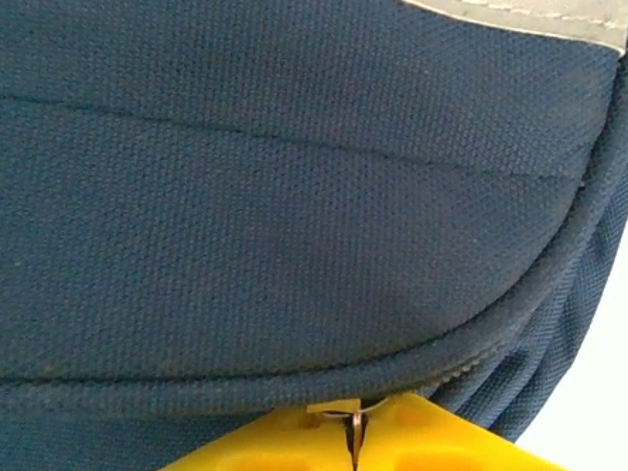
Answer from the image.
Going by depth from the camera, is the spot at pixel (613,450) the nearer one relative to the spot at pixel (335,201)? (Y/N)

N

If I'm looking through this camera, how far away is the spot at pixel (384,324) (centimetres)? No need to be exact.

Approx. 8cm

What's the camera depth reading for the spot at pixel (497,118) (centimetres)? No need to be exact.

Approx. 8cm

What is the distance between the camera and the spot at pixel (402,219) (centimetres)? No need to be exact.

Approx. 8cm

